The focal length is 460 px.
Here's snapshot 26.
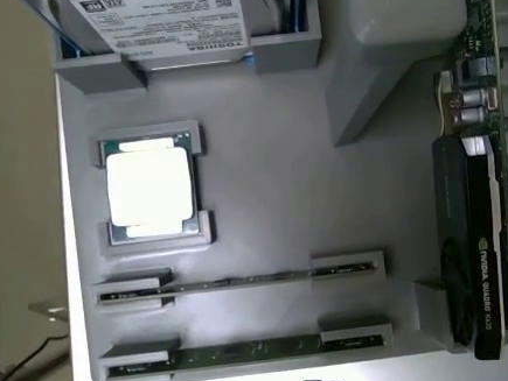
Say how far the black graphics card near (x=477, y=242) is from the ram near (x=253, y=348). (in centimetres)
about 12.1 cm
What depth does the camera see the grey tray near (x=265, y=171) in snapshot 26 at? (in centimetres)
about 25.1 cm
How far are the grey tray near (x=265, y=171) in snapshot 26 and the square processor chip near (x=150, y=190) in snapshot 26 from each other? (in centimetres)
about 6.1 cm
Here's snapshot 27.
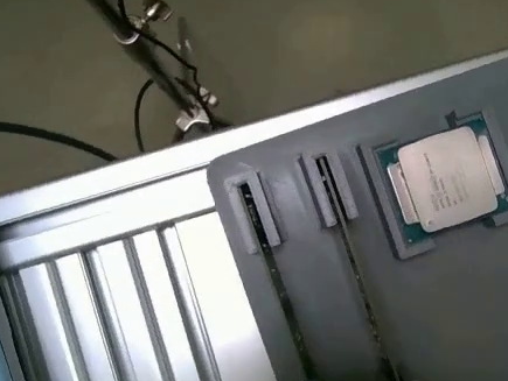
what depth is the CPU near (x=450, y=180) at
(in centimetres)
about 20.4 cm
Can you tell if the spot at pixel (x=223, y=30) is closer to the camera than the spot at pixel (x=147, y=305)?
no
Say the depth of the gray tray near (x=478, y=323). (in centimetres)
about 21.1 cm
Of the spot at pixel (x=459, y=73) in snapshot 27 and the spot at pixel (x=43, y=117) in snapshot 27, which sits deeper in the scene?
the spot at pixel (x=43, y=117) in snapshot 27
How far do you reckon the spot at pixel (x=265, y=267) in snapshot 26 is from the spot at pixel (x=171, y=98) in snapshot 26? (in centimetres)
about 10.5 cm
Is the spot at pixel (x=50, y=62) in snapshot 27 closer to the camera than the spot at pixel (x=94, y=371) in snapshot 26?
no
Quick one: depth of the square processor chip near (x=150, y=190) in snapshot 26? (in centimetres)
about 24.0 cm
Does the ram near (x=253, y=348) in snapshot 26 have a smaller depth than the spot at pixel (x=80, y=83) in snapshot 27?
yes
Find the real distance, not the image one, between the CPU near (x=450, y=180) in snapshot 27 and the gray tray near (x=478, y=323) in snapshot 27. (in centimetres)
about 7.2 cm
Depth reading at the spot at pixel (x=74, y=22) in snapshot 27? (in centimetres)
about 117.2 cm
